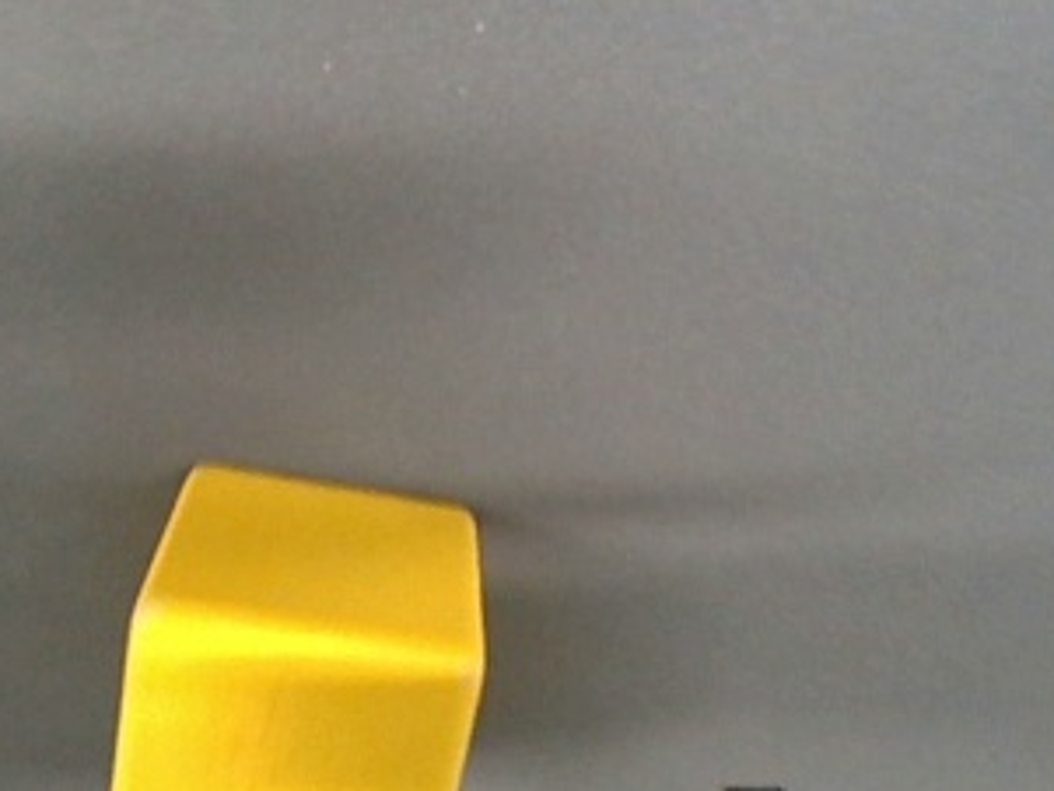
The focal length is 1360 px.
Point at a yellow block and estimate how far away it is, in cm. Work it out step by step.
Pixel: (309, 617)
Opposite edges: (128, 673), (470, 728)
Size in pixels = sqrt((470 - 128)**2 + (728 - 673)**2) = 346 px
Physical size ~ 4.8 cm
Depth = focal length * physical size / size in pixels = 1360 * 4.8 / 346 = 18.9 cm
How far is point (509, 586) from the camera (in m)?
0.238
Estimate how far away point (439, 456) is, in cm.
23.1
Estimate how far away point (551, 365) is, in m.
0.225
